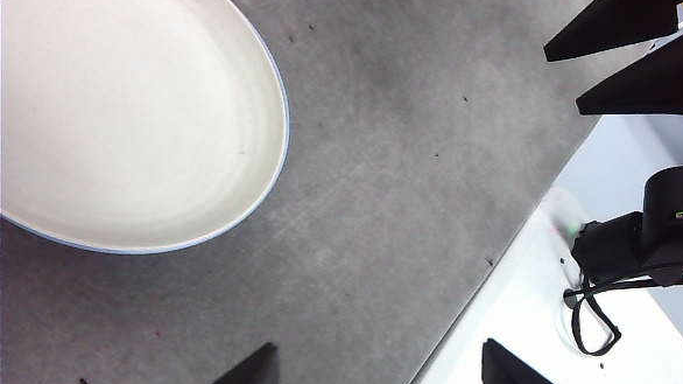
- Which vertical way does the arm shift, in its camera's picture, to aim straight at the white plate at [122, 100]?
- Up
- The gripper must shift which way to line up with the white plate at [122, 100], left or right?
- Left
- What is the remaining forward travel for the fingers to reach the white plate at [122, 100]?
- 21.3 cm
